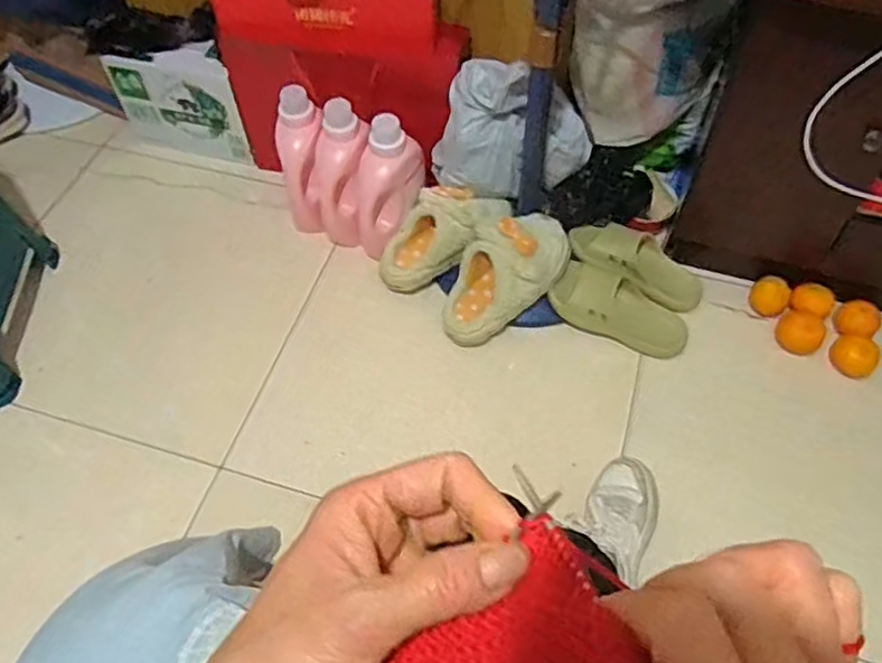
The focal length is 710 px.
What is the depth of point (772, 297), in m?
1.20
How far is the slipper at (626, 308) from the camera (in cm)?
119.1
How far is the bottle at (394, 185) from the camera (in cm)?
124.1
